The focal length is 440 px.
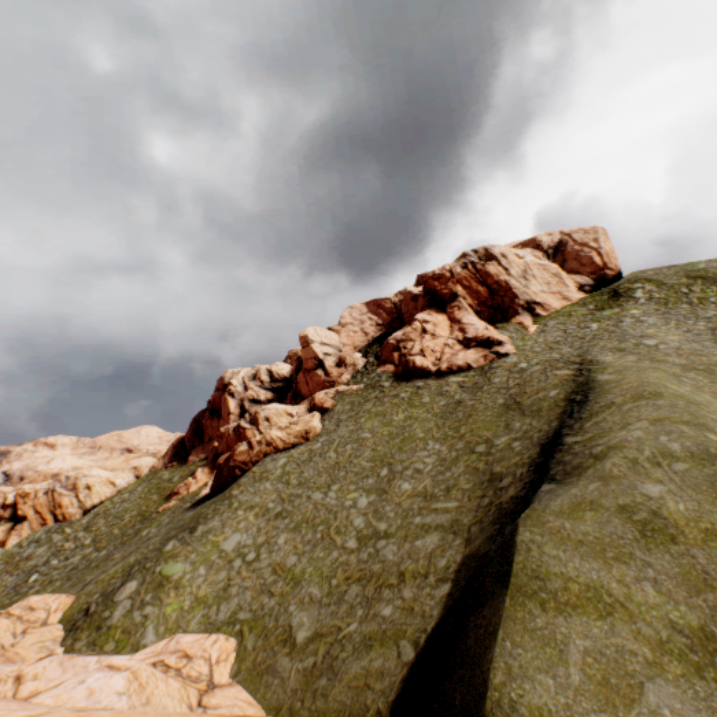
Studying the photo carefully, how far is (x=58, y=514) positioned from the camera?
58540mm

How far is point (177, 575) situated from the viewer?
27581mm

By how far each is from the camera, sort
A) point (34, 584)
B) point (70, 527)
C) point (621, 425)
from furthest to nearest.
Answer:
point (70, 527) > point (34, 584) > point (621, 425)

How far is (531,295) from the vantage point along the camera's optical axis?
52149mm

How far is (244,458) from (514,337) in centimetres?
3030

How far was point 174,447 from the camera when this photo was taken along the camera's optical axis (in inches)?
2538

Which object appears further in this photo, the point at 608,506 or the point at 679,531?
the point at 608,506

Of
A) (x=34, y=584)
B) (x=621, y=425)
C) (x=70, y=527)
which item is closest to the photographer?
(x=621, y=425)

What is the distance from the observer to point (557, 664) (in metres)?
10.1

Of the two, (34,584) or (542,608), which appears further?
(34,584)

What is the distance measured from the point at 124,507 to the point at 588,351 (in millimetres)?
53782

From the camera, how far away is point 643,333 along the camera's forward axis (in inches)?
1477

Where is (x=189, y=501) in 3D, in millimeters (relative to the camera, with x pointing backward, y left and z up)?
(-45125, 16790, -14155)

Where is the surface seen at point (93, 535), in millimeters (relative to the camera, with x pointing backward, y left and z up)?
(-49426, 28618, -19061)

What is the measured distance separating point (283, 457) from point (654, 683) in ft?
105

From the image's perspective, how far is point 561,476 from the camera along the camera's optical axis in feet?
57.6

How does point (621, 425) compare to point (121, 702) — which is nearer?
point (121, 702)

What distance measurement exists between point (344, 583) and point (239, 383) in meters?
44.3

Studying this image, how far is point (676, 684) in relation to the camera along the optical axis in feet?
30.1

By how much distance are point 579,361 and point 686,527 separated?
949 inches

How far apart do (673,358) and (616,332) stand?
9114 mm

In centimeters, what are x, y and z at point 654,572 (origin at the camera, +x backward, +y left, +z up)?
(-1153, -774, -556)

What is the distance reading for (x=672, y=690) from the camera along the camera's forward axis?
29.8ft
